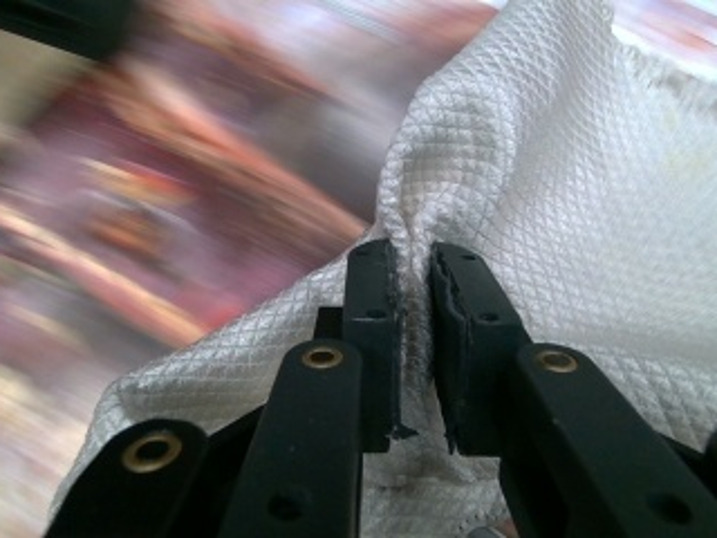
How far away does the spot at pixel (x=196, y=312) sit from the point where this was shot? 12.3 centimeters.
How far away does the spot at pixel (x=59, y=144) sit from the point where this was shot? 13.9 centimeters.
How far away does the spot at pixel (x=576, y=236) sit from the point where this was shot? 10.4 centimeters.
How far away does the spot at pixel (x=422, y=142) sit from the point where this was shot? 10.6 centimeters.
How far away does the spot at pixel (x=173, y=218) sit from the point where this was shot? 13.1 centimeters.
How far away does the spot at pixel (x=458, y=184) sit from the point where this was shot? 10.4 centimeters.
